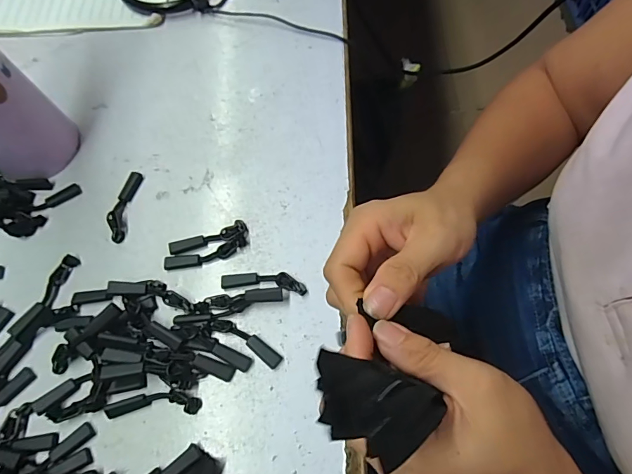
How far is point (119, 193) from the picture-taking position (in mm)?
304

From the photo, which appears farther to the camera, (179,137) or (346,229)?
(179,137)

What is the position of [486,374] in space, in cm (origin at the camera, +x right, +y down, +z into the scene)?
(7.4, 6.0, 17.1)

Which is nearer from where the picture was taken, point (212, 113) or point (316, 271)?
point (316, 271)

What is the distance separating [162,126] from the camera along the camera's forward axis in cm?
32.9

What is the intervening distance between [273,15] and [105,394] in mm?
321

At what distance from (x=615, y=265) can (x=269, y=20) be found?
12.78 inches

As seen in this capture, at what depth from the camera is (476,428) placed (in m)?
0.160

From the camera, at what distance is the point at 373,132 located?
1.257m

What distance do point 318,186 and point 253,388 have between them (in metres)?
0.144

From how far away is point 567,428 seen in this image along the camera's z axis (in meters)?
0.272

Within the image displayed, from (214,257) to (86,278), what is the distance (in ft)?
0.286

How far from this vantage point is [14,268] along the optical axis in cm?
28.9

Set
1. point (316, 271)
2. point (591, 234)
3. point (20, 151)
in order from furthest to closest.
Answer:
1. point (20, 151)
2. point (316, 271)
3. point (591, 234)

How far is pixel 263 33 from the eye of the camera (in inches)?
14.12

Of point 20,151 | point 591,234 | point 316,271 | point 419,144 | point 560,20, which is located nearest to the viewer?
point 591,234

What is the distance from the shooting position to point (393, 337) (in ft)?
0.623

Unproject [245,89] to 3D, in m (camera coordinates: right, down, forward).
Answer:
(-0.058, -0.122, 0.335)

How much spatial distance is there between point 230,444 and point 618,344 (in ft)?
0.712

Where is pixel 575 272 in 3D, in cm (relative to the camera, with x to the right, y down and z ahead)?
(14.8, 2.0, 22.0)

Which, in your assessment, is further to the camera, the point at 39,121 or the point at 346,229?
the point at 39,121

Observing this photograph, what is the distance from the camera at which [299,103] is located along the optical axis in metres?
0.327

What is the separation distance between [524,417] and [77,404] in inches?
9.70
